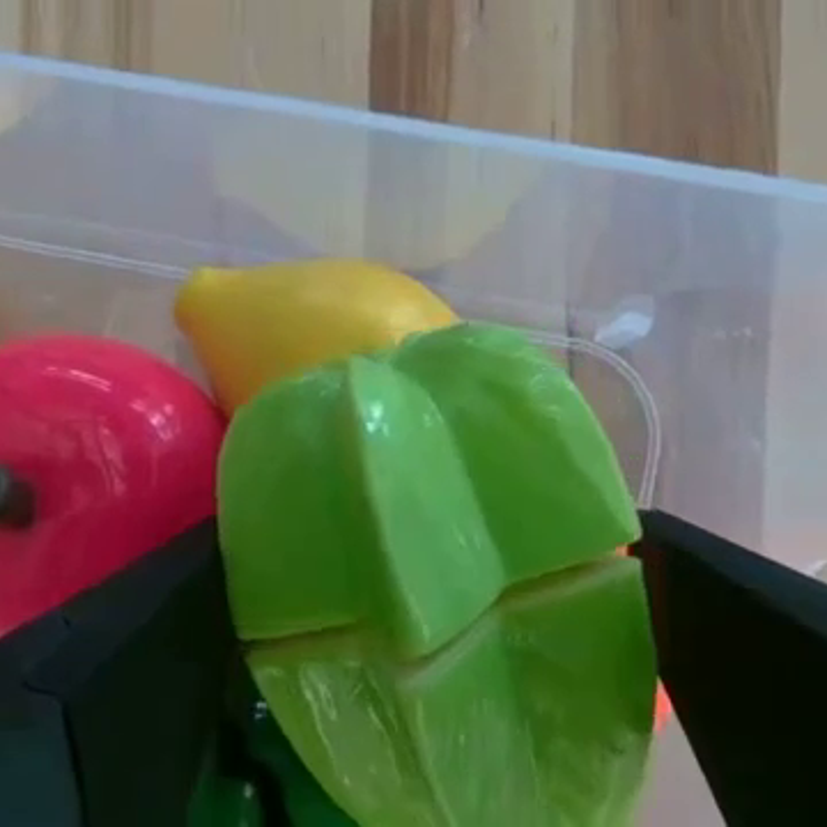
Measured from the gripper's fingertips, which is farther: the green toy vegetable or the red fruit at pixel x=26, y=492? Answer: red fruit
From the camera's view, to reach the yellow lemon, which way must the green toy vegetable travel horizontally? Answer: left
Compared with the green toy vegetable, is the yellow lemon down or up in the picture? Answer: up
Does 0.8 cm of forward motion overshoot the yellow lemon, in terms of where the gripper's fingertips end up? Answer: Nope
